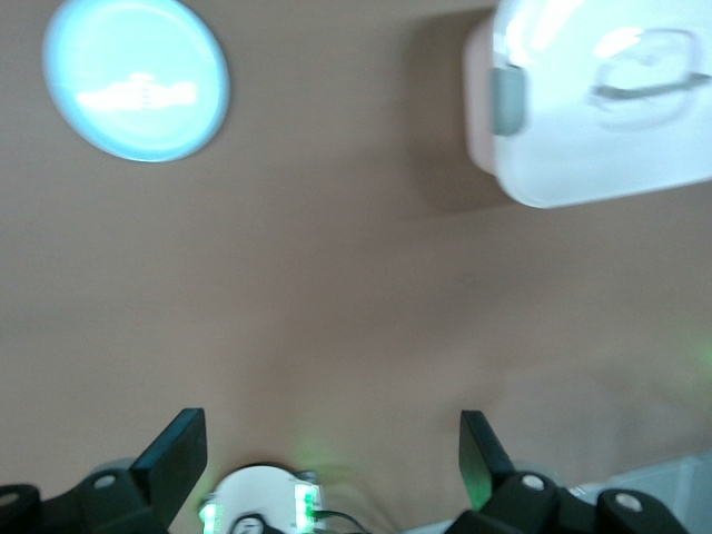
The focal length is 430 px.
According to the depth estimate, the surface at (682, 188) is 27.2 inches from the camera.
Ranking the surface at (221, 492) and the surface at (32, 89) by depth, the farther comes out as the surface at (221, 492).
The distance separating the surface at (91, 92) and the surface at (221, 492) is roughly 24.0 inches.
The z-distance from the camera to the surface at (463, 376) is 29.0 inches.
